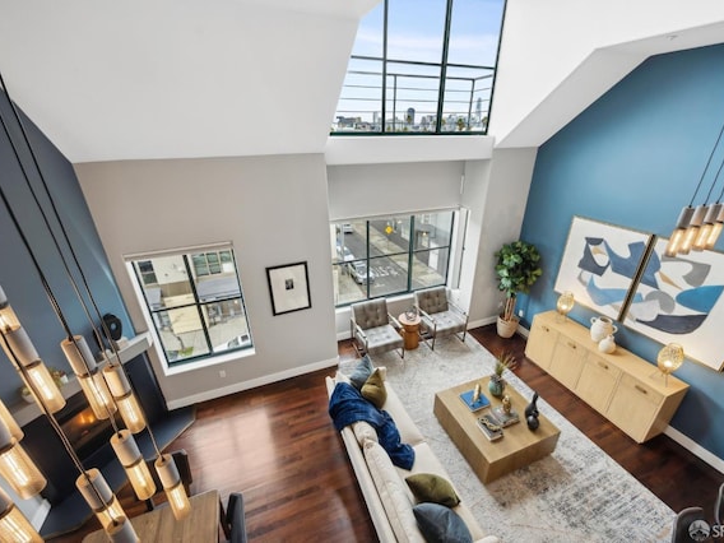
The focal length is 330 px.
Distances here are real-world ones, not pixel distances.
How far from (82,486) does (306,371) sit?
12.4 ft

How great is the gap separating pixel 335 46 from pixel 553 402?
5.10 meters

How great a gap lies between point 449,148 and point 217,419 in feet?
16.3

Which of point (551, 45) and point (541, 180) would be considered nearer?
point (551, 45)

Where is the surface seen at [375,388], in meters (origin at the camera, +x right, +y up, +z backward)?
(0.16, -1.40, -4.00)

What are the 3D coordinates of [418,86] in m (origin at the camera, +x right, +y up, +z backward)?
(0.79, 2.58, -4.60)

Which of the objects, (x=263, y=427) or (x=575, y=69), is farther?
(x=263, y=427)

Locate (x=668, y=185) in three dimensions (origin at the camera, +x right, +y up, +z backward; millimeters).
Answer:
(3555, 998, -3795)

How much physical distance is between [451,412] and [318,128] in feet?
12.0

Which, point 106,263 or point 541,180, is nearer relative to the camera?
point 106,263

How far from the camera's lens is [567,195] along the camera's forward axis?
495 cm

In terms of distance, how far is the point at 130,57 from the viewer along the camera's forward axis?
98.2 inches

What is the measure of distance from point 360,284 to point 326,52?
4.01 m

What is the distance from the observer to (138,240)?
382cm

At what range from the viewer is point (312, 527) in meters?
3.30

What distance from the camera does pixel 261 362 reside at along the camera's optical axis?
494cm

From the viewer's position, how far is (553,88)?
12.7ft

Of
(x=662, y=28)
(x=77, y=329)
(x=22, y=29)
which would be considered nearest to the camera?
(x=22, y=29)

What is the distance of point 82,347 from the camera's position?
1.87 meters

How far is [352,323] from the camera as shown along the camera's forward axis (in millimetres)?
5675

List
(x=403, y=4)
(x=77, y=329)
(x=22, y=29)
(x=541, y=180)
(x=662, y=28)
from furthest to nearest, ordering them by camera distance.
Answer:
1. (x=541, y=180)
2. (x=403, y=4)
3. (x=77, y=329)
4. (x=662, y=28)
5. (x=22, y=29)

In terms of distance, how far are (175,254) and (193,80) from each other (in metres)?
1.96

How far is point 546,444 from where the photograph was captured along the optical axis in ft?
12.3
